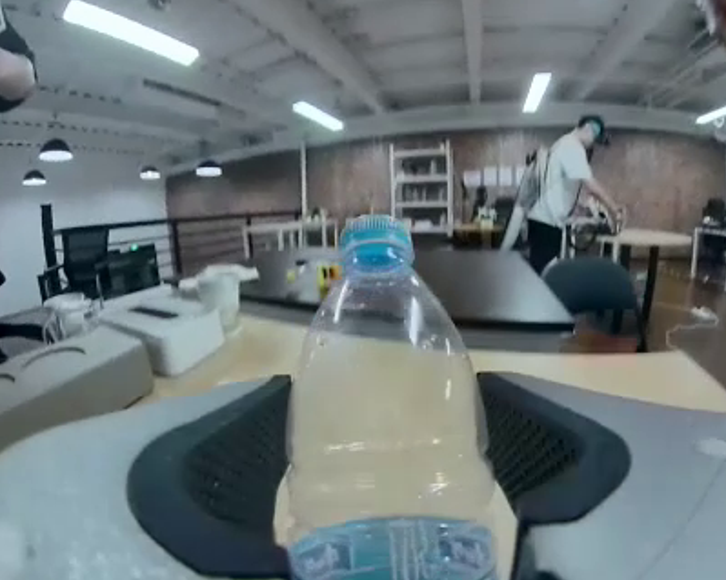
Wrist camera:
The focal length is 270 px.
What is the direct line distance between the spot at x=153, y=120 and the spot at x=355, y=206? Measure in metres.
4.146
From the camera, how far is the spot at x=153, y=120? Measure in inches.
144.4
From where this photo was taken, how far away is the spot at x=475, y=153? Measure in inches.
168.1
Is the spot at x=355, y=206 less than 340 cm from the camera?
No
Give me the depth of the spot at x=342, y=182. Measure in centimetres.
509.5
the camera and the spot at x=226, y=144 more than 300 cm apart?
Yes
